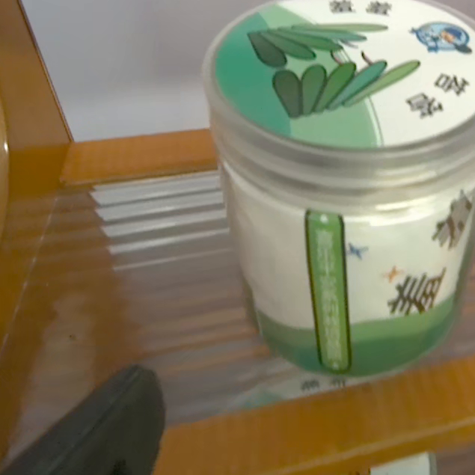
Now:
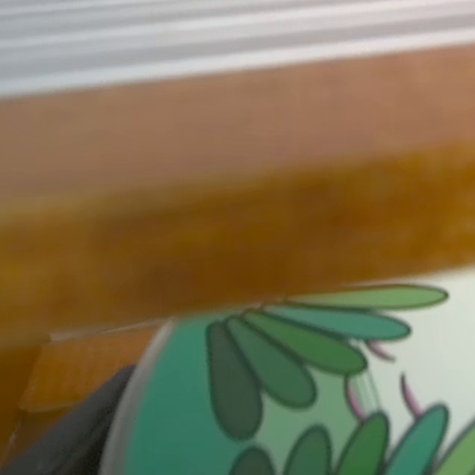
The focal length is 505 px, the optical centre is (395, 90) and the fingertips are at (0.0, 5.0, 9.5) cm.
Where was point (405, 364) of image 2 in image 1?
[363, 48]
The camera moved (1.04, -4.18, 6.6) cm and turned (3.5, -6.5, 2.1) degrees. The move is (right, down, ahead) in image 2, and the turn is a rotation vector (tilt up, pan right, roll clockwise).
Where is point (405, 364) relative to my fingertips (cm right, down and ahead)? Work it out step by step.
Match in image 1: (363, 48)
Lens distortion: small, but non-square pixels can throw off triangulation
Depth by eye ≈ 7.3 cm
Right of the camera ≈ 0.2 cm
Down from the camera ≈ 3.7 cm
Offset = (right, down, depth) − fingertips = (0.2, 3.7, 7.3) − (0.0, 5.0, 9.5) = (0.2, -1.3, -2.2) cm
Would the fingertips close on that exact spot? no
